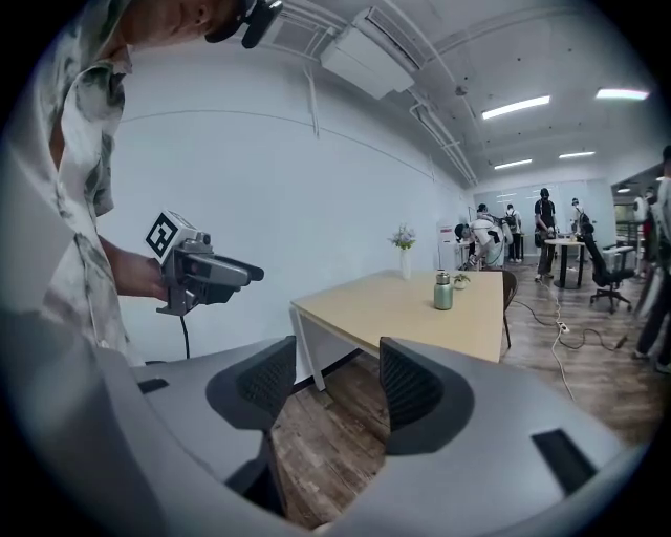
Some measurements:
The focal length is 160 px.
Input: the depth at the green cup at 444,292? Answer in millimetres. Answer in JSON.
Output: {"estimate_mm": 552}
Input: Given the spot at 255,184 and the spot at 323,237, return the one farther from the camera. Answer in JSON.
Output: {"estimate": "spot at 323,237"}
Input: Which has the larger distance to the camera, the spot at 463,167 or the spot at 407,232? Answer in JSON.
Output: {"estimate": "spot at 463,167"}
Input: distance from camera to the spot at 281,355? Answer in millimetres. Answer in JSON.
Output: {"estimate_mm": 79}
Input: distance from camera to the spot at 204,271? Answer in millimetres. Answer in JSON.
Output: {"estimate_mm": 175}
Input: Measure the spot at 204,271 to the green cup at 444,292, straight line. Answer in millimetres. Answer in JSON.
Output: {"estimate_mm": 711}
